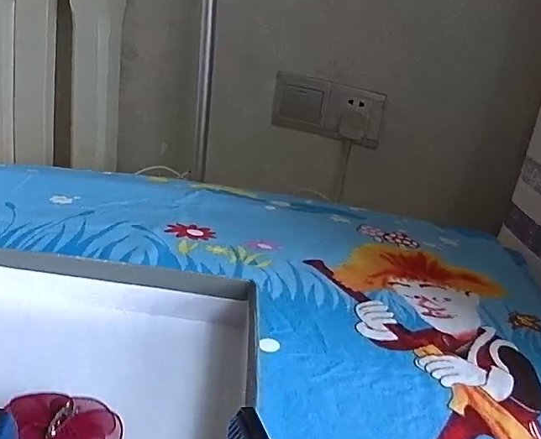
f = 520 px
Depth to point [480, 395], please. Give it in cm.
28cm
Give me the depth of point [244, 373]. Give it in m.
0.25m
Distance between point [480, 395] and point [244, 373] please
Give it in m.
0.15m
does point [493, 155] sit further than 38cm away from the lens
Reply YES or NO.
YES
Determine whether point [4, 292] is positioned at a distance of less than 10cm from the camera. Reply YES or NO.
NO
